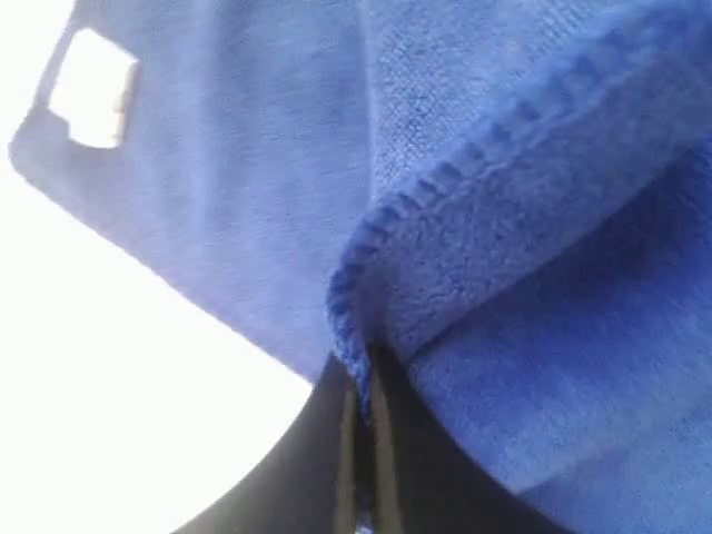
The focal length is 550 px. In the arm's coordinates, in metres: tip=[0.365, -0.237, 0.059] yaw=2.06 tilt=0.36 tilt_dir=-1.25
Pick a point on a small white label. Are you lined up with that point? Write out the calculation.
Small white label: at (90, 97)
Going straight down, the gripper lands at: (398, 330)
Gap right in the image ≈ -0.092 m
Gap up in the image ≈ 0.058 m
Image right, in the arm's axes = (cos(yaw), sin(yaw)) = (cos(2.06), sin(2.06)) = (-0.470, 0.883)
Image up, in the arm's axes = (-sin(yaw), cos(yaw)) = (-0.883, -0.470)
Move = gap right · image right + gap up · image up = -0.092 · (-0.470, 0.883) + 0.058 · (-0.883, -0.470) = (-0.008, -0.108) m
Target = tip + move = (0.365, -0.237) + (-0.008, -0.108) = (0.357, -0.345) m
Distance to move = √((-0.008)² + (-0.108)²) = 0.108 m
Lined up (within 0.02 m)? 0.108 ≥ 0.02, so no
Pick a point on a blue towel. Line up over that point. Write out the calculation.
Blue towel: at (532, 166)
Going straight down, the gripper lands at: (398, 330)
Gap right in the image ≈ 0.030 m
Gap up in the image ≈ 0.048 m
Image right, in the arm's axes = (cos(yaw), sin(yaw)) = (cos(2.06), sin(2.06)) = (-0.470, 0.883)
Image up, in the arm's axes = (-sin(yaw), cos(yaw)) = (-0.883, -0.470)
Move = gap right · image right + gap up · image up = 0.030 · (-0.470, 0.883) + 0.048 · (-0.883, -0.470) = (-0.056, 0.004) m
Target = tip + move = (0.365, -0.237) + (-0.056, 0.004) = (0.309, -0.233) m
Distance to move = √((-0.056)² + 0.004²) = 0.056 m
Already lined up (within 0.02 m)? 0.056 ≥ 0.02, so no
